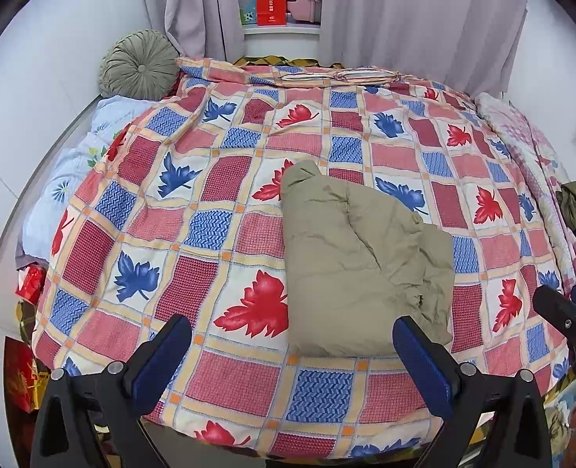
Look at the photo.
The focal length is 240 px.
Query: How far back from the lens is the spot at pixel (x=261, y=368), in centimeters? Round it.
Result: 36
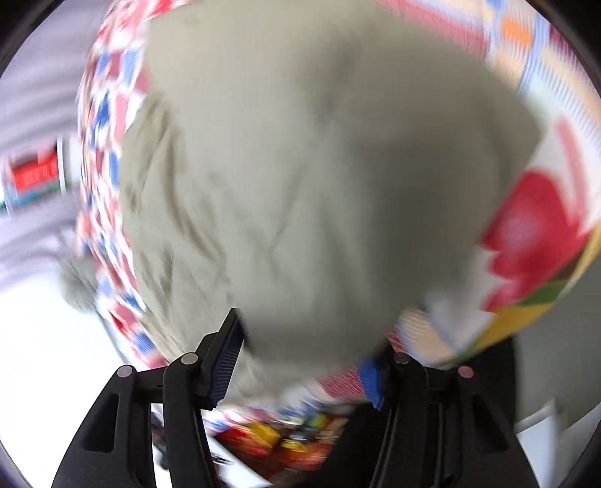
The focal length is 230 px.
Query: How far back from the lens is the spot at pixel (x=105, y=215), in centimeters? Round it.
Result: 57
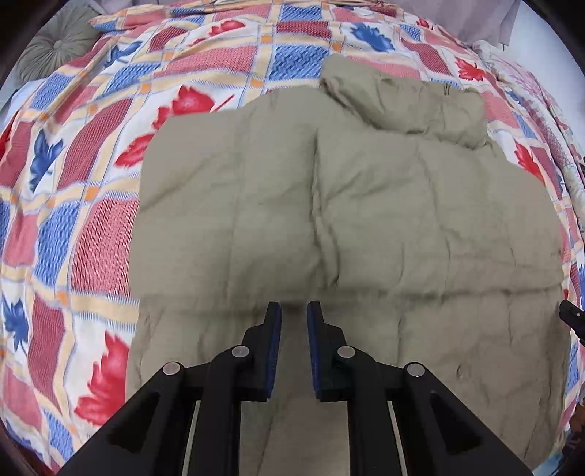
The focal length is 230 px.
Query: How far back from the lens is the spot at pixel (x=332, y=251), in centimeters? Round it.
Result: 15
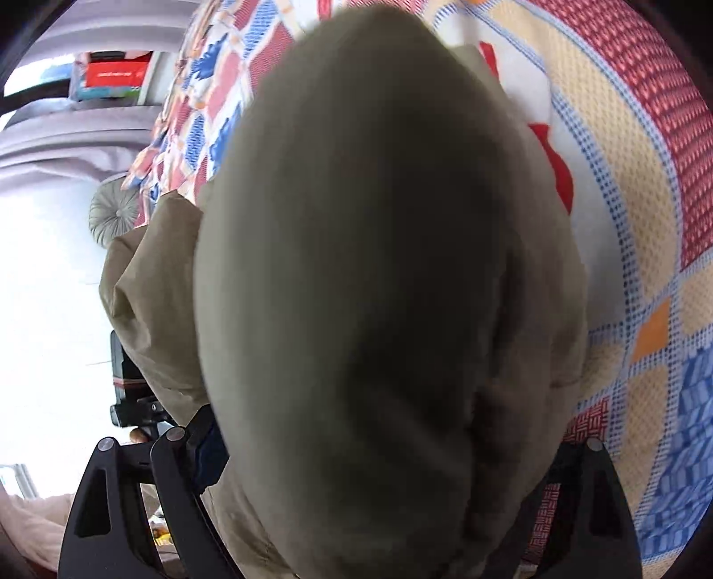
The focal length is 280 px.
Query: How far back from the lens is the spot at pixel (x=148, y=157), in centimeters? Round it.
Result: 70
